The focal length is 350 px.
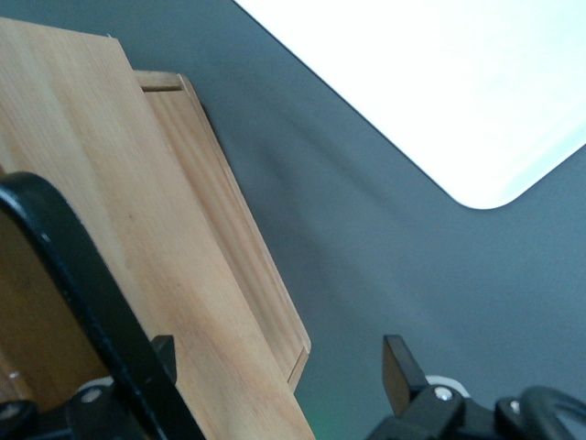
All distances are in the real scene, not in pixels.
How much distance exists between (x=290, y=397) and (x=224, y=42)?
0.315m

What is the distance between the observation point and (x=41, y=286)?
0.127m

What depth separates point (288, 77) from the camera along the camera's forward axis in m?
0.331

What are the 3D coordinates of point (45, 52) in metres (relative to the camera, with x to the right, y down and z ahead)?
(-0.115, -0.077, 0.160)

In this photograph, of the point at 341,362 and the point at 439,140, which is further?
the point at 341,362

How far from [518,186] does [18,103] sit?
0.337m

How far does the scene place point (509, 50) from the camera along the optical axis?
267 mm

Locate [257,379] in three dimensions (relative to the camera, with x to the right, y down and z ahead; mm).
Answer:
(-24, 98, 216)

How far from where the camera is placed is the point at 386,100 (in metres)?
0.307

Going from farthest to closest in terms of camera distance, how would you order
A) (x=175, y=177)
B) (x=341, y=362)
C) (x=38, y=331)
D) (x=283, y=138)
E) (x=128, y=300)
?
(x=341, y=362) > (x=283, y=138) > (x=175, y=177) > (x=128, y=300) > (x=38, y=331)

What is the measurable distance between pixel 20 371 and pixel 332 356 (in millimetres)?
346

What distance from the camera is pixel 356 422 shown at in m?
0.455

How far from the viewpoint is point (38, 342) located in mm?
132

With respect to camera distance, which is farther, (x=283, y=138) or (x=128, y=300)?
(x=283, y=138)

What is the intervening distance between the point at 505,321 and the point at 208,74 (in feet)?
1.263

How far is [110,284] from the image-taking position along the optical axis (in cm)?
10.1

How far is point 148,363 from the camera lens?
0.348 ft

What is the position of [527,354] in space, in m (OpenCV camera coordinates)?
(0.230, 0.134, 0.348)

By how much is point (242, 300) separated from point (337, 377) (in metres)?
0.269

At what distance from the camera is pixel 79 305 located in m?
0.093

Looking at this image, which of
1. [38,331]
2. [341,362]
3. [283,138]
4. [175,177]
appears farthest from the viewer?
[341,362]

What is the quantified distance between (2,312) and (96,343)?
65mm

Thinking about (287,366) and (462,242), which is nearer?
(462,242)
